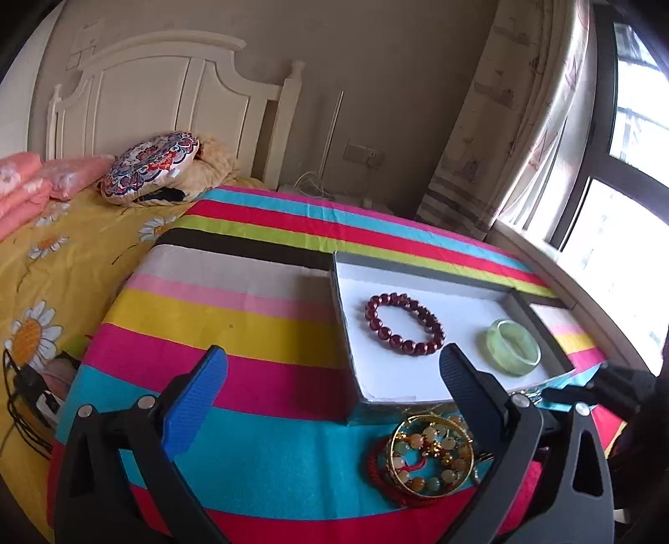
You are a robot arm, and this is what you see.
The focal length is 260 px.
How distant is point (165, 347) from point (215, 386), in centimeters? about 9.5 centimeters
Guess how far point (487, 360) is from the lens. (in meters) about 0.223 meters
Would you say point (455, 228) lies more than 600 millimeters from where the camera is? yes
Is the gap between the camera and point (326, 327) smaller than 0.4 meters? yes
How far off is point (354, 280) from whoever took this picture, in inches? about 11.2 inches
